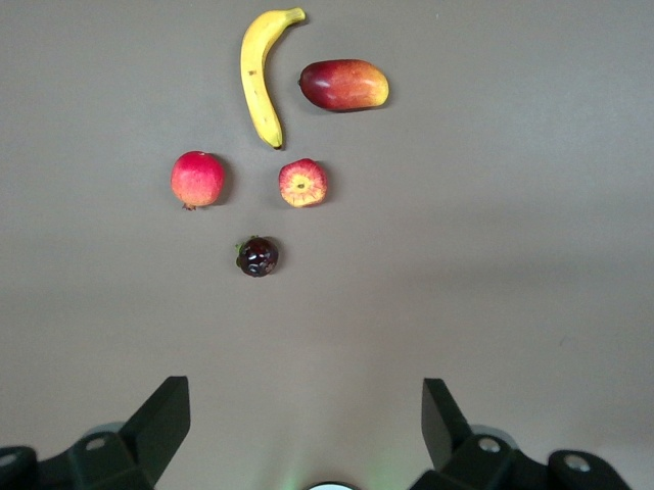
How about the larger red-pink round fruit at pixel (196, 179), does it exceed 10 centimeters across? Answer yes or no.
no
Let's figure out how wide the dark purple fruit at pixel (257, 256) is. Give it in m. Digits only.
0.058
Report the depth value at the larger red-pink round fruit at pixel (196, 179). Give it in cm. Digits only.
55.0
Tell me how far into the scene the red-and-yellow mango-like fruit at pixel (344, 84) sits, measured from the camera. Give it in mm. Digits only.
524
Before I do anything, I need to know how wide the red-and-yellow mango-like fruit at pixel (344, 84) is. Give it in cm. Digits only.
6.5
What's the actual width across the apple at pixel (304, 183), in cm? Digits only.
6.7
